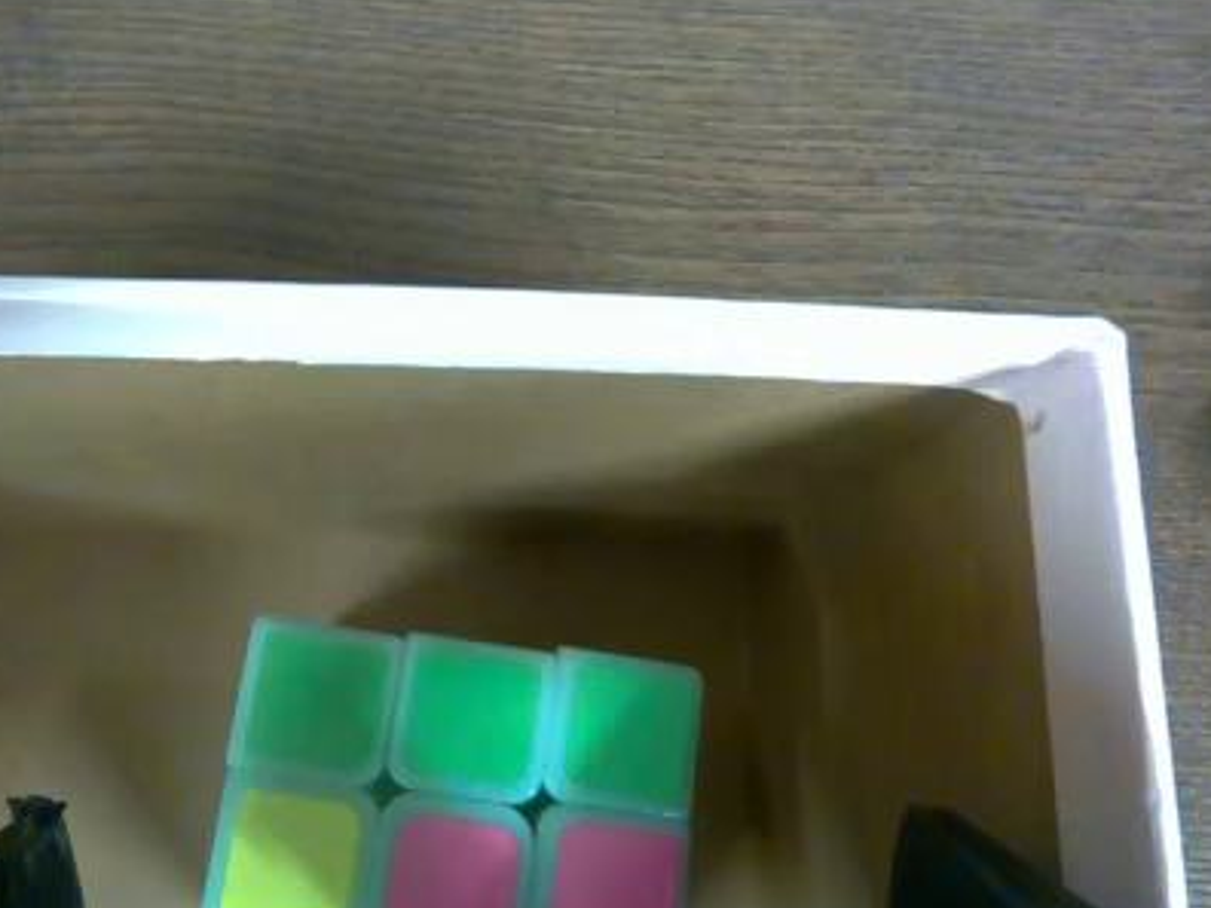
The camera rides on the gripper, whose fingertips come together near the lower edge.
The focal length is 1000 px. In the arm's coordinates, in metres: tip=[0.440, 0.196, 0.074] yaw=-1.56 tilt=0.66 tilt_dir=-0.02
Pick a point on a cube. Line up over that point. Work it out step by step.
Cube: at (472, 723)
Going straight down, the gripper lands at: (454, 842)
Offset right in the image ≈ 0.002 m
Offset up in the image ≈ 0.014 m
Image right, in the arm's axes = (cos(yaw), sin(yaw)) = (cos(-1.56), sin(-1.56)) = (0.011, -1.000)
Image up, in the arm's axes = (-sin(yaw), cos(yaw)) = (1.000, 0.011)
Move = offset right · image right + offset up · image up = 0.002 · (0.011, -1.000) + 0.014 · (1.000, 0.011) = (0.014, -0.002) m
Goal = tip + move = (0.440, 0.196) + (0.014, -0.002) = (0.454, 0.194) m
Length of the move = √(0.014² + (-0.002)²) = 0.014 m
Lined up before moving (within 0.02 m)? 0.014 < 0.02, so yes
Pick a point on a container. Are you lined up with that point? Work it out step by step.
Container: at (811, 457)
Going straight down, the gripper lands at: (454, 842)
Offset right in the image ≈ 0.043 m
Offset up in the image ≈ 0.046 m
Image right, in the arm's axes = (cos(yaw), sin(yaw)) = (cos(-1.56), sin(-1.56)) = (0.011, -1.000)
Image up, in the arm's axes = (-sin(yaw), cos(yaw)) = (1.000, 0.011)
Move = offset right · image right + offset up · image up = 0.043 · (0.011, -1.000) + 0.046 · (1.000, 0.011) = (0.046, -0.042) m
Goal = tip + move = (0.440, 0.196) + (0.046, -0.042) = (0.486, 0.154) m
Length of the move = √(0.046² + (-0.042)²) = 0.062 m
Lined up (within 0.02 m)? 0.062 ≥ 0.02, so no
